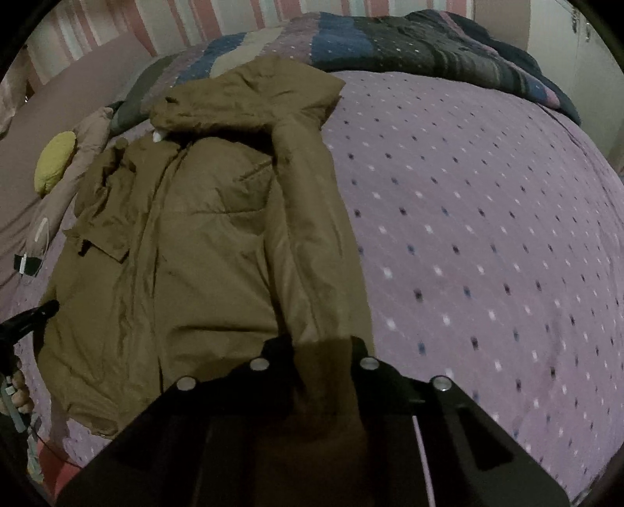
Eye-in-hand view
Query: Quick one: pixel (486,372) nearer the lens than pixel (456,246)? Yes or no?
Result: Yes
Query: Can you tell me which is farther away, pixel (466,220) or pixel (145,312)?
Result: Pixel (466,220)
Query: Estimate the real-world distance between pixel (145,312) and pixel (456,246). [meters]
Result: 0.332 m
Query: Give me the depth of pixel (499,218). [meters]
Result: 0.231 m
